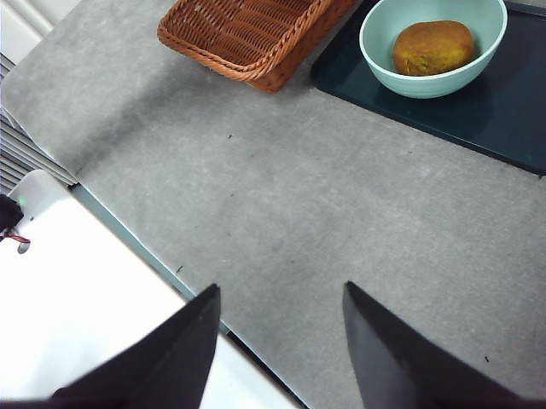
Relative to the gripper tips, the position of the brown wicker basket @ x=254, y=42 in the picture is higher.
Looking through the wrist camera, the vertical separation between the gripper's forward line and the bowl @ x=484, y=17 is 10 centimeters up.
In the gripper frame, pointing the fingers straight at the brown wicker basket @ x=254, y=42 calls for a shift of 3 centimeters left and 9 centimeters up.
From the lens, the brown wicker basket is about 48 centimeters away.
